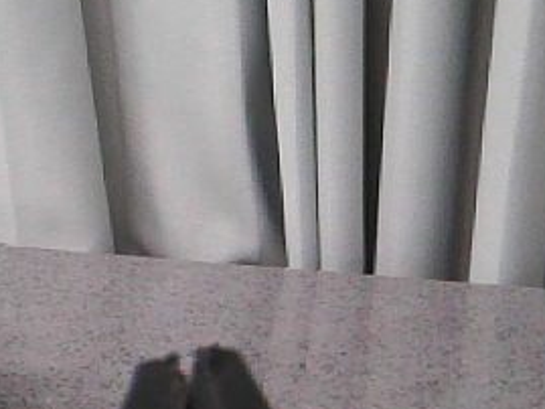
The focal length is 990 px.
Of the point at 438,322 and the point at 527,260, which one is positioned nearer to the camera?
the point at 438,322

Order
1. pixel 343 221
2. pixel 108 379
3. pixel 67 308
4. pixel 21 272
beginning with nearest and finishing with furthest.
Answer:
pixel 108 379, pixel 67 308, pixel 21 272, pixel 343 221

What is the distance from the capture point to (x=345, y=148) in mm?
631

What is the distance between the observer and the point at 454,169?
0.64 metres

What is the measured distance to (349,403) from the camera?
0.47m

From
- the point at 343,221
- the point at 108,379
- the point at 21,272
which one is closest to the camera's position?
the point at 108,379

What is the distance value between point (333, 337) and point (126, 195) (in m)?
0.20

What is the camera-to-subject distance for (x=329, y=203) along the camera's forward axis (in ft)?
2.11

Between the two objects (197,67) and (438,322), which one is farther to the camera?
(197,67)

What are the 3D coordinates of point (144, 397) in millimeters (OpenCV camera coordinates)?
(-13, 19, 99)

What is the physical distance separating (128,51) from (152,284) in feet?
0.52

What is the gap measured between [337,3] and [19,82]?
20.4 cm

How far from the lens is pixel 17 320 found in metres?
0.54

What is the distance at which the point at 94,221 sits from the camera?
65.5cm

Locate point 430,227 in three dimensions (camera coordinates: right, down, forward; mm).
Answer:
(100, 14, 642)

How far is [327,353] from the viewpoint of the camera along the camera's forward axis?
0.52 metres

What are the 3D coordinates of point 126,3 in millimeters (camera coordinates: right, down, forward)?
(-95, -131, 633)

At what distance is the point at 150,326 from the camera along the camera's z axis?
21.11 inches

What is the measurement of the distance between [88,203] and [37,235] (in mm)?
39

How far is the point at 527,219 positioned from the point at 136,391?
1.823ft

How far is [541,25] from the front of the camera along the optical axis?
58.3cm

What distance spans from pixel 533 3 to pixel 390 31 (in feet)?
0.28

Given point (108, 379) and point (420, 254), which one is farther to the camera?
point (420, 254)
